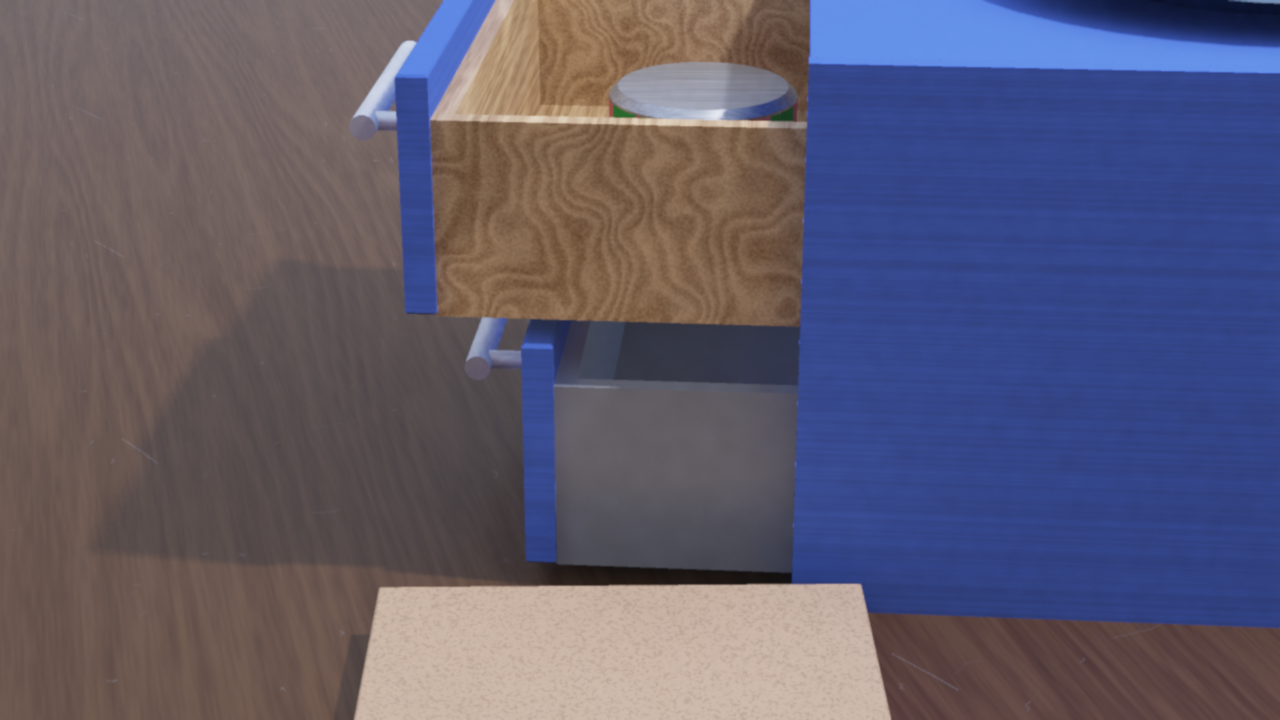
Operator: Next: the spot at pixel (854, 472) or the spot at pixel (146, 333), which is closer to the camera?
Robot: The spot at pixel (854, 472)
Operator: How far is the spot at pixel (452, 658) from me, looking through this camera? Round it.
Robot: 77 cm
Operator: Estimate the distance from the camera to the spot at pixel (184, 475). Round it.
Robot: 95 cm
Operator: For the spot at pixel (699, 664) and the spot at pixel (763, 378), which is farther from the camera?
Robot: The spot at pixel (763, 378)
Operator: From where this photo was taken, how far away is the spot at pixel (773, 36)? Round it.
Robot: 104 cm
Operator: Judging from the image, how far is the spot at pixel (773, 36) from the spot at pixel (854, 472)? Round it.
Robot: 30 cm
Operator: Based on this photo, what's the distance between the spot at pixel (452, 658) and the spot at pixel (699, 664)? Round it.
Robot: 9 cm
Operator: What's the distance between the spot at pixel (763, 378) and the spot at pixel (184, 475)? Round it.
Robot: 27 cm
